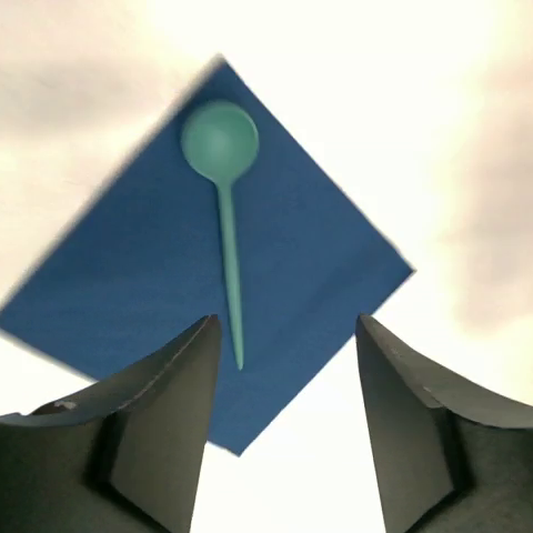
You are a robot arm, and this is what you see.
**Question:** lateral offset of the dark blue napkin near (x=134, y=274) from the gripper fingers?
A. 9.5 centimetres to the right B. 9.5 centimetres to the left
**Answer:** B

**Question:** depth from camera for the dark blue napkin
A. 47.1 centimetres B. 26.8 centimetres
**Answer:** B

**Question:** how far left-right is the teal spoon relative to the hand
A. 3.9 centimetres to the left B. 3.9 centimetres to the right
**Answer:** A

**Question:** Determine if the end effector, advanced 30 centimetres along its pointing direction, would still be short of the teal spoon.
A. No B. Yes
**Answer:** A

